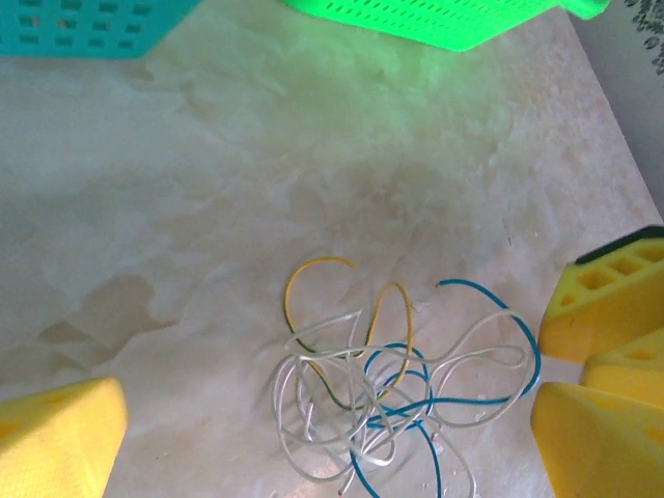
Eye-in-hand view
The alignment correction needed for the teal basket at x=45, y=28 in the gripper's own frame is 9.6 cm to the left and 8.0 cm up.
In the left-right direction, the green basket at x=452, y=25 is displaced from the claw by 8.3 cm to the right.
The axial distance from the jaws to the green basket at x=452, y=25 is 24.3 cm.
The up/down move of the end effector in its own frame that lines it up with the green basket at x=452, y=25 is 9.0 cm up.
